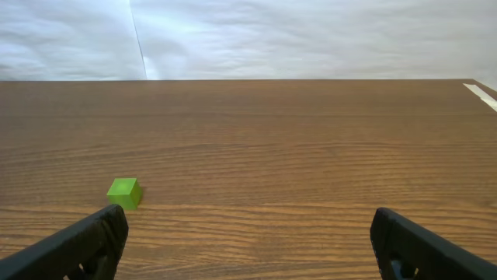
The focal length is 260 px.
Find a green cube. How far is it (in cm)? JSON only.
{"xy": [125, 193], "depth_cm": 28.8}
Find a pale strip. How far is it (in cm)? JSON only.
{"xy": [485, 96], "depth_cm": 54.1}
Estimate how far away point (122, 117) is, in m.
0.475
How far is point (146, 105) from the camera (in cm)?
51.2
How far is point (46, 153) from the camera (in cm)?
38.7
